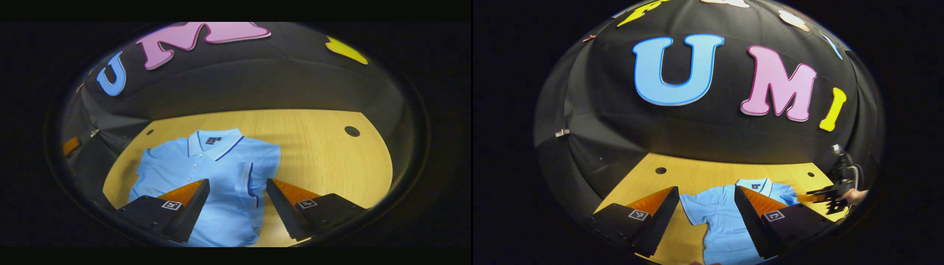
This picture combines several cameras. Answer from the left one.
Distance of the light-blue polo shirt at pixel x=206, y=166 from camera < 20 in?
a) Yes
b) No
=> a) Yes
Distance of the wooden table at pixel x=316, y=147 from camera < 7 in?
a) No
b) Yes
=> a) No
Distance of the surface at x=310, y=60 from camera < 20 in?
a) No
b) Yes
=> b) Yes
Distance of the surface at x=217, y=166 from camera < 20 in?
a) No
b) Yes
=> b) Yes
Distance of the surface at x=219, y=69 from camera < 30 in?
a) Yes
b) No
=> a) Yes
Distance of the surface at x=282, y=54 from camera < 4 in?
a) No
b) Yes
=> a) No
